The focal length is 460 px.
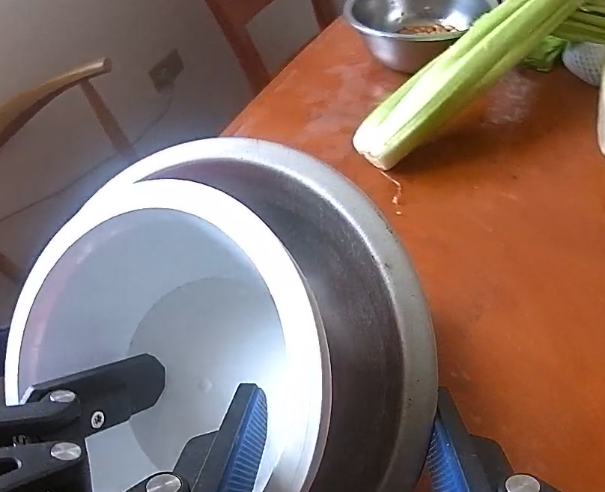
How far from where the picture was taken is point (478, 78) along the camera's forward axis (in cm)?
34.6

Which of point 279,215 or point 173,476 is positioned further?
point 279,215

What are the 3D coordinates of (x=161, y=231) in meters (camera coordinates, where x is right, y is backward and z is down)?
(-0.044, -0.139, -0.005)

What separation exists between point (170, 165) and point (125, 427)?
9.4 centimetres

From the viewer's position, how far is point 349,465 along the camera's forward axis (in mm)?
100

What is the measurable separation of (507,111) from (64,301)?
412mm

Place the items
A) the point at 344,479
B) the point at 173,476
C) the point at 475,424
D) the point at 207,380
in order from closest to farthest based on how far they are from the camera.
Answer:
1. the point at 173,476
2. the point at 344,479
3. the point at 207,380
4. the point at 475,424

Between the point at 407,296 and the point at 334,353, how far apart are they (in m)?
0.023

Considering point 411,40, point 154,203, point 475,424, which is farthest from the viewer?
point 411,40

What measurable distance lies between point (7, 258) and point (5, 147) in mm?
238

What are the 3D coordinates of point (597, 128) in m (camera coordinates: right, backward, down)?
(0.280, -0.370, -0.119)

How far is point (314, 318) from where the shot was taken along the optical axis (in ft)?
0.321

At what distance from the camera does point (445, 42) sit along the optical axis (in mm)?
392

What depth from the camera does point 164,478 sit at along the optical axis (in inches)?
3.01

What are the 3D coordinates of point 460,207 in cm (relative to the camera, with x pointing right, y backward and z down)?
(12.4, -35.0, -3.1)

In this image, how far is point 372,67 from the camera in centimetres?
49.0

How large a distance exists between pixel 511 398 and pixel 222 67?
1333mm

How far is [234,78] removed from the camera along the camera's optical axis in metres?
1.420

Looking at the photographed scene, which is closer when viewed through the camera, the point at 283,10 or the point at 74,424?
the point at 74,424

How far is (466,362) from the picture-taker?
0.277 m

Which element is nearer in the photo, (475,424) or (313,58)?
(475,424)

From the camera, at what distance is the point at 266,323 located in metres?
0.148

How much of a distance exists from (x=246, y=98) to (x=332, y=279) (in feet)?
4.853
